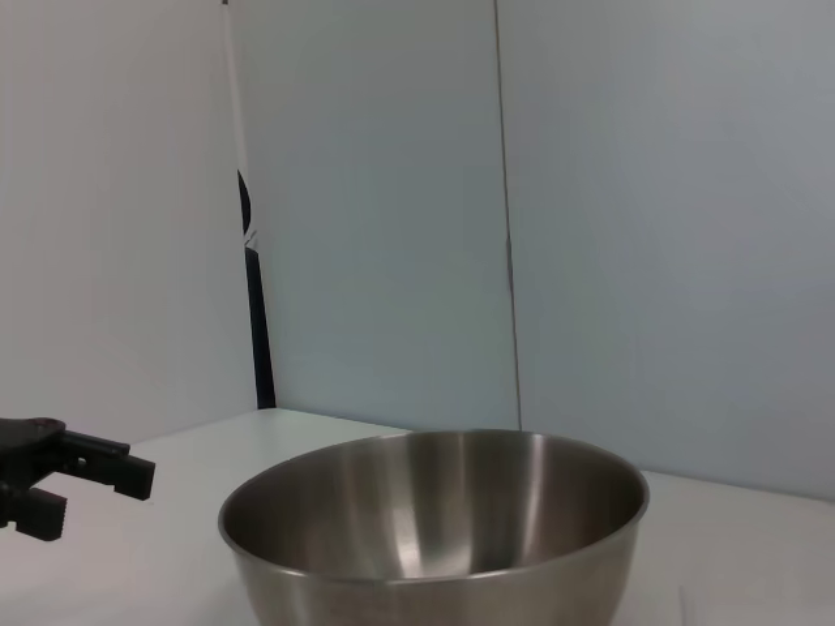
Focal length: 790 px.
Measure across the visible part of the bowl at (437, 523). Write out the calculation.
Physical size ≈ 20.7 cm
Edges: (218, 528), (637, 528)
Apparent size = 637 − 218 = 419 px
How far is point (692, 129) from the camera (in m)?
0.621
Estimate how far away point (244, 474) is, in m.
0.791
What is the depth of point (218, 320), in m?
1.001
